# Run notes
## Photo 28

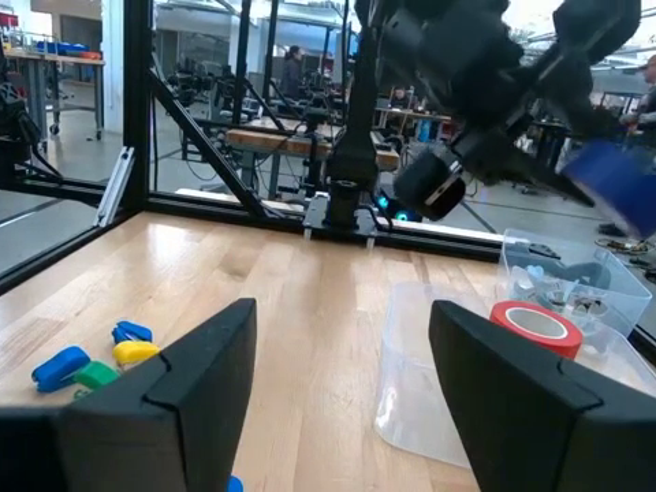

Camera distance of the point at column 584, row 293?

50.9 cm

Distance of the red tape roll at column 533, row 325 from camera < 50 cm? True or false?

true

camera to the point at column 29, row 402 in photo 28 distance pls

31.2 cm

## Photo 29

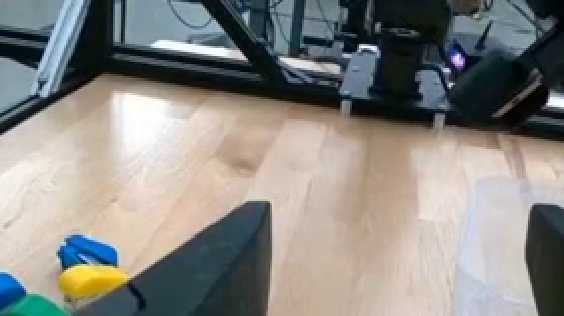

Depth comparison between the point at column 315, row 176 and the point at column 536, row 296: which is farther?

the point at column 315, row 176

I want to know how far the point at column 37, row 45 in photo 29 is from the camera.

80.0 cm

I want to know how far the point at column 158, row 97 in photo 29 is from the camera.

73.3 cm

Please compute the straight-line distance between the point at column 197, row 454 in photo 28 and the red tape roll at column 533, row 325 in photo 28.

32.1 cm

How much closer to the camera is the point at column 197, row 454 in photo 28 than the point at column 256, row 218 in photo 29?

3.2 cm

